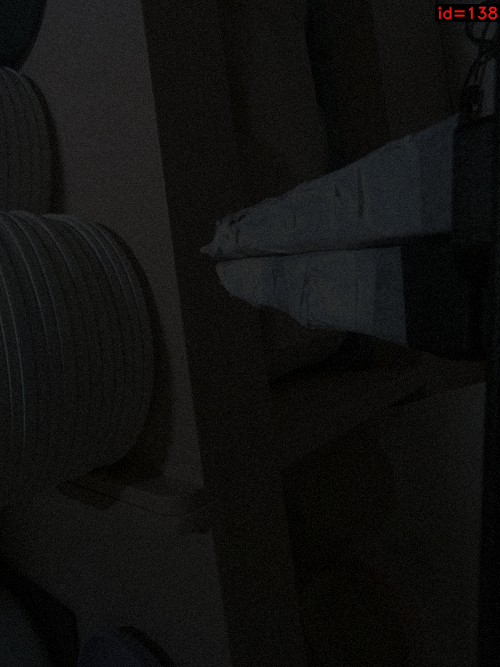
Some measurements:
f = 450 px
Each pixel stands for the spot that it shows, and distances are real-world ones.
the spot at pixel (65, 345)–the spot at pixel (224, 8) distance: 53 centimeters
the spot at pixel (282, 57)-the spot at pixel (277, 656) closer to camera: The spot at pixel (277, 656)
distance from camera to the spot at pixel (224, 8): 56 centimeters
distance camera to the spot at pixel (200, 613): 37 centimeters
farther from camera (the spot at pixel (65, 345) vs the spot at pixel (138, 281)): The spot at pixel (138, 281)
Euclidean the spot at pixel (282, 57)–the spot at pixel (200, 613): 68 centimeters
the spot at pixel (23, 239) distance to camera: 32 centimeters
